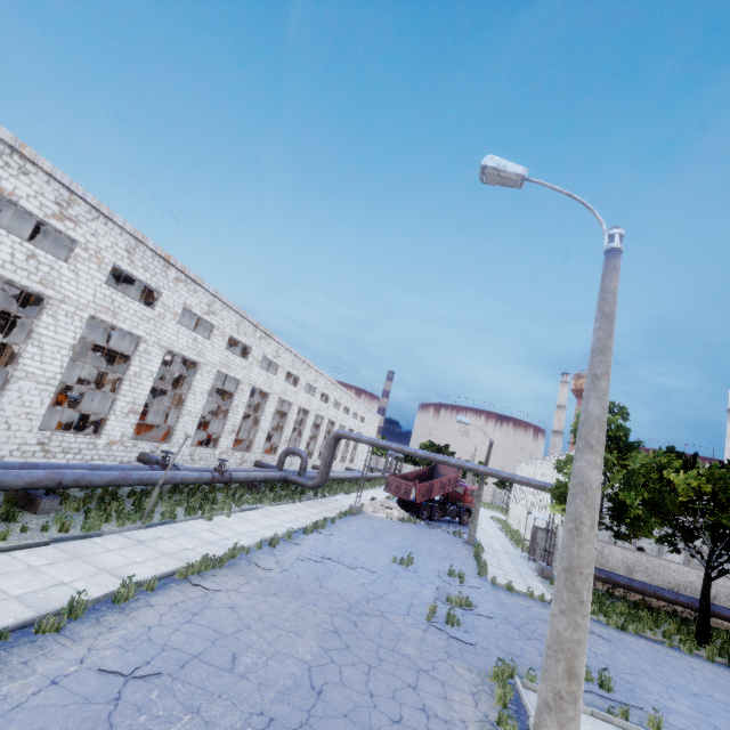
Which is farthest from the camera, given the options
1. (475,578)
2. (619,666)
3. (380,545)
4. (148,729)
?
(380,545)

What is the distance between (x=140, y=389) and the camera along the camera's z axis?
62.2ft

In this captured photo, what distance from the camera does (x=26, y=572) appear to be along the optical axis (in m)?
7.99

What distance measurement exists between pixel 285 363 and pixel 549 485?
22.4 meters

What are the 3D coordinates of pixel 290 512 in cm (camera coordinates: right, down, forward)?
(-422, 835, 2062)

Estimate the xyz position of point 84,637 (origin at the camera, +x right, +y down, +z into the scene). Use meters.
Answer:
(-5.01, 4.87, 6.53)

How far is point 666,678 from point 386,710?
11.1 metres

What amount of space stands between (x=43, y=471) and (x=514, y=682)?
14.4 meters

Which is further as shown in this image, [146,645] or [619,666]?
[619,666]

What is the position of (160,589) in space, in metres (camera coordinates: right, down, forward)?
(-4.95, 5.42, 8.82)

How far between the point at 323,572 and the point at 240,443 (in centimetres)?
2292

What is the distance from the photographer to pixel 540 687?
4.73 metres

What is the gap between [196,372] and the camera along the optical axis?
22.6 metres

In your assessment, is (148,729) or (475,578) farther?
(475,578)

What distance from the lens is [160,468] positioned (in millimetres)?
16828

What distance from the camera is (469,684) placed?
27.1 ft

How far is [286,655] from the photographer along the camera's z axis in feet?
24.8

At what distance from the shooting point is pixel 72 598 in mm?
6922

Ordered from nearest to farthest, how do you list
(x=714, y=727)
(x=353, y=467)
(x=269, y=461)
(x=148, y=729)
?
(x=148, y=729) < (x=714, y=727) < (x=269, y=461) < (x=353, y=467)

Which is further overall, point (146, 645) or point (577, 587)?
point (146, 645)

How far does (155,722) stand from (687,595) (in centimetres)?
2719

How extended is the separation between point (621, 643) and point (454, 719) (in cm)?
1097

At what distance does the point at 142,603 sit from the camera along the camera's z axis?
8008mm
